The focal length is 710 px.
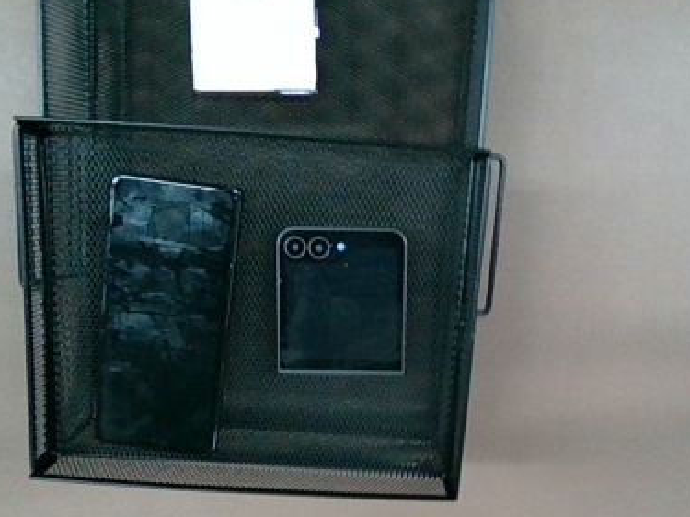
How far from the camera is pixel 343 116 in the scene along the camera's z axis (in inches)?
20.75

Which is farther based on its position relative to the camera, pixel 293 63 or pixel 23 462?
pixel 23 462

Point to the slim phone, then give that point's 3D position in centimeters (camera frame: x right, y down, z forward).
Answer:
[170, 313], at (-9.8, 3.2, 40.4)

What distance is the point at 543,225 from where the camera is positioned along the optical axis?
0.531 meters

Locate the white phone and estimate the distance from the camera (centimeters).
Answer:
(253,17), 44.9 centimeters

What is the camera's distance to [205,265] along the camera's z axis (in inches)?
15.77

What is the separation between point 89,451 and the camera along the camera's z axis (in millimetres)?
424

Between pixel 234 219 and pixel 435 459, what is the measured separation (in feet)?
0.644

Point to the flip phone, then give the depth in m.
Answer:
(341, 300), 0.392 m

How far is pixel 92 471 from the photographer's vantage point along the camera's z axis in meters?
0.409

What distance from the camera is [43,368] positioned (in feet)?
1.352

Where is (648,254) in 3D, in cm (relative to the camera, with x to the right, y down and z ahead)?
(23.0, -0.3, 53.1)

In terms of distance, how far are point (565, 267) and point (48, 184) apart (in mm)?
357

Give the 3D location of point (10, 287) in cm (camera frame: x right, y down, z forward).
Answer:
(-25.1, 2.3, 54.6)

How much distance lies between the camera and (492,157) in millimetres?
384

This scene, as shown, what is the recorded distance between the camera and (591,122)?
52.2cm

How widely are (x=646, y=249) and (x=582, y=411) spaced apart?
5.30 inches

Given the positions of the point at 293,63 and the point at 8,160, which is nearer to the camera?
the point at 293,63

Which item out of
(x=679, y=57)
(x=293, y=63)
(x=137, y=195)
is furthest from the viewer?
(x=679, y=57)

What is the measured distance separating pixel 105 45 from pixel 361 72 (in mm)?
175
